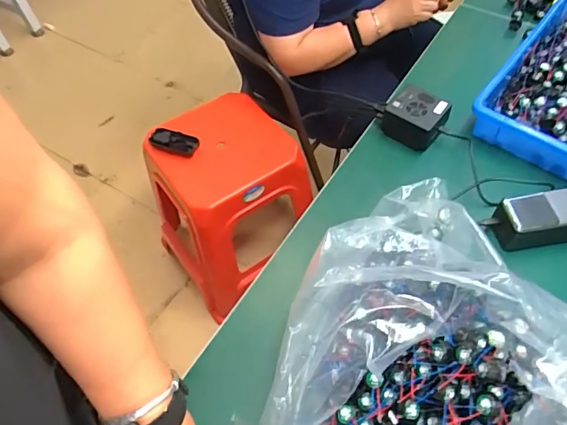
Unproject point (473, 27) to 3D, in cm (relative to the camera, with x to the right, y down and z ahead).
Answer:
(37.0, -36.0, 85.8)

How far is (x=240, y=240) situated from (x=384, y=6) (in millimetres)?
840

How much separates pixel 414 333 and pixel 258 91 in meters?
1.034

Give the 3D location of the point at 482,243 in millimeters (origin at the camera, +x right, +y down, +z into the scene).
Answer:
(203, 31, 452)

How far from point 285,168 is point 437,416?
0.717m

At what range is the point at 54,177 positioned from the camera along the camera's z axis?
0.292m

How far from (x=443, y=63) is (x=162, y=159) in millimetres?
650

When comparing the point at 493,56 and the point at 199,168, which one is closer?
the point at 493,56

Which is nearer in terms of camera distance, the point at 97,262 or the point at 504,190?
the point at 97,262

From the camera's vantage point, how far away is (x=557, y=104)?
0.662 m

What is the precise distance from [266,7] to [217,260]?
1.892ft

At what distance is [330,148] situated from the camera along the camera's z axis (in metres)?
1.189

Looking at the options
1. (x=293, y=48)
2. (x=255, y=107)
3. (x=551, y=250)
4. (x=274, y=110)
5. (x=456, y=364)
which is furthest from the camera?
(x=274, y=110)

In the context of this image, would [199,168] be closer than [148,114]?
Yes

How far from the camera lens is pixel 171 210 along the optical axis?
1.426m

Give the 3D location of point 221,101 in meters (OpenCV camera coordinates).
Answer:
(-0.155, -0.280, 1.150)

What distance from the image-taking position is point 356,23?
0.972 metres

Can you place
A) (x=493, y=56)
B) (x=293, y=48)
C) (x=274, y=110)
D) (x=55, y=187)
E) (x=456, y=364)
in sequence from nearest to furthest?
1. (x=55, y=187)
2. (x=456, y=364)
3. (x=493, y=56)
4. (x=293, y=48)
5. (x=274, y=110)

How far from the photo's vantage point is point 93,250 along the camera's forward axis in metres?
0.293

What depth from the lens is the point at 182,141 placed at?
1.052 m

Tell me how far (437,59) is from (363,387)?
2.426ft

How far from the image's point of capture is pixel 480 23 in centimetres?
85.1

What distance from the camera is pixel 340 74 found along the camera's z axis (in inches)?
41.84
